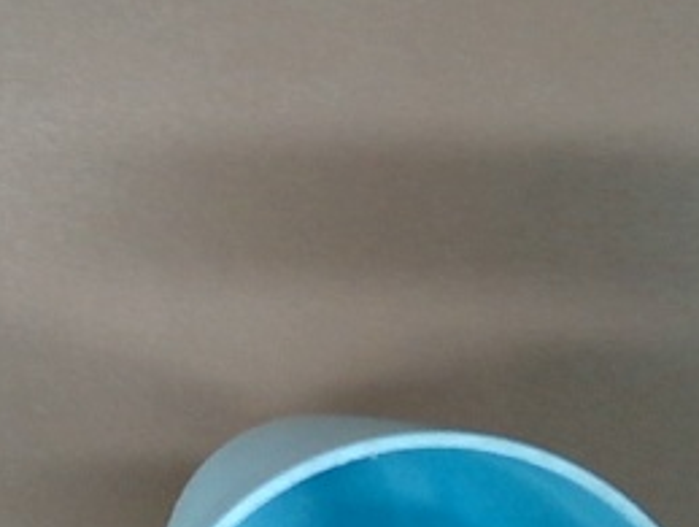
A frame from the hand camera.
Q: Can you tell if the spot at (x=120, y=279) is closer to the camera than the spot at (x=600, y=487)?
A: No.
Q: How much distance lies between the spot at (x=605, y=468) and the spot at (x=549, y=179), point to point? Reply in plain English.
A: A string stretched from the spot at (x=605, y=468) to the spot at (x=549, y=179) would measure 6.8 cm.
Q: What's the camera depth reading for the spot at (x=549, y=179)? Reply in plain English.
A: The spot at (x=549, y=179) is at a depth of 24.6 cm.
Q: What's the z-distance of the spot at (x=20, y=428) from the camera? Reply in plain English.
A: The camera's distance to the spot at (x=20, y=428) comes out to 23.9 cm.
